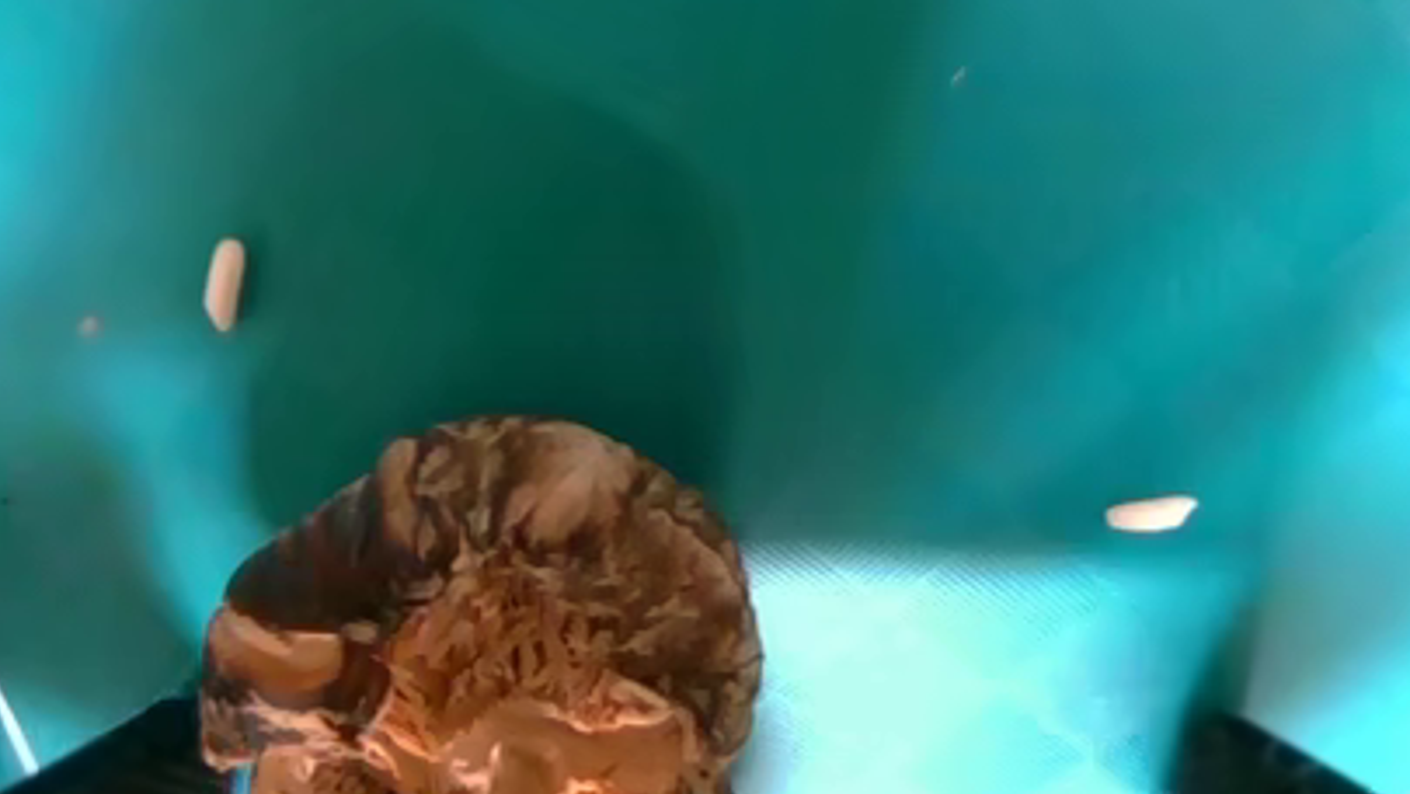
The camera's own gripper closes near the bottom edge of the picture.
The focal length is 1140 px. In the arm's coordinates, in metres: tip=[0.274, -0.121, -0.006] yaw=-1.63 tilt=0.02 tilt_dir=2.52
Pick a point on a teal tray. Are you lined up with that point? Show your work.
Teal tray: pixel (1161, 47)
Where the gripper would land: (696, 761)
Gap right in the image ~ 0.028 m
Gap up in the image ~ 0.060 m
Image right, in the arm's axes = (cos(yaw), sin(yaw)) = (cos(-1.63), sin(-1.63)) = (-0.059, -0.998)
Image up, in the arm's axes = (-sin(yaw), cos(yaw)) = (0.998, -0.059)
Move = gap right * image right + gap up * image up = 0.028 * (-0.059, -0.998) + 0.060 * (0.998, -0.059) = (0.058, -0.031) m
Target = tip + move = (0.274, -0.121) + (0.058, -0.031) = (0.332, -0.152) m
Length of the move = sqrt(0.058**2 + (-0.031)**2) = 0.066 m
Lined up (within 0.02 m)? 0.066 >= 0.02, so no
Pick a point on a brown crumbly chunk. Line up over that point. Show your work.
Brown crumbly chunk: pixel (492, 691)
Where the gripper would land: (696, 761)
Gap right in the image ~ -0.013 m
Gap up in the image ~ 0.020 m
Image right, in the arm's axes = (cos(yaw), sin(yaw)) = (cos(-1.63), sin(-1.63)) = (-0.059, -0.998)
Image up, in the arm's axes = (-sin(yaw), cos(yaw)) = (0.998, -0.059)
Move = gap right * image right + gap up * image up = -0.013 * (-0.059, -0.998) + 0.020 * (0.998, -0.059) = (0.021, 0.012) m
Target = tip + move = (0.274, -0.121) + (0.021, 0.012) = (0.295, -0.109) m
Length of the move = sqrt(0.021**2 + 0.012**2) = 0.024 m
Already lined up (within 0.02 m)? 0.024 >= 0.02, so no
